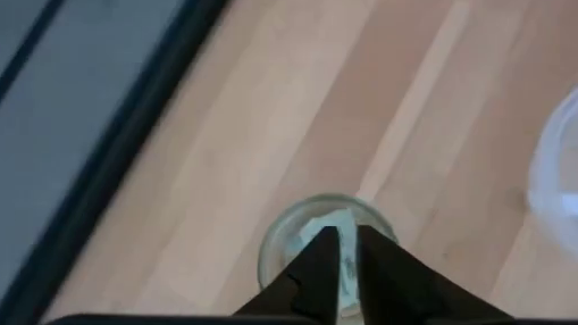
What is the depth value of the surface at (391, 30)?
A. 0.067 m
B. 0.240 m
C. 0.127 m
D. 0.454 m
B.

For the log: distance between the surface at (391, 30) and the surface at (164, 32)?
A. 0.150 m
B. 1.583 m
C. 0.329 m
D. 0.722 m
A.

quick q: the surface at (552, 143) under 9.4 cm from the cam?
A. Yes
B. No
B.

